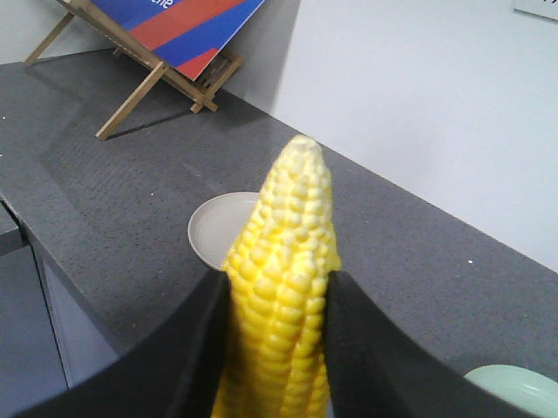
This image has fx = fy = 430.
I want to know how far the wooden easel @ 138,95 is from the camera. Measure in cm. approx. 96.7 centimeters
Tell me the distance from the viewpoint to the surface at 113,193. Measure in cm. approx. 80.3 centimeters
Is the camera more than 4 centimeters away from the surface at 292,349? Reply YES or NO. YES
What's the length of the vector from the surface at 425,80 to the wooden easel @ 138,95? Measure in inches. approx. 23.9 inches
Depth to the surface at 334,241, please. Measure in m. approx. 0.113 meters
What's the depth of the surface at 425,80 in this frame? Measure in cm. approx. 82.9 centimeters
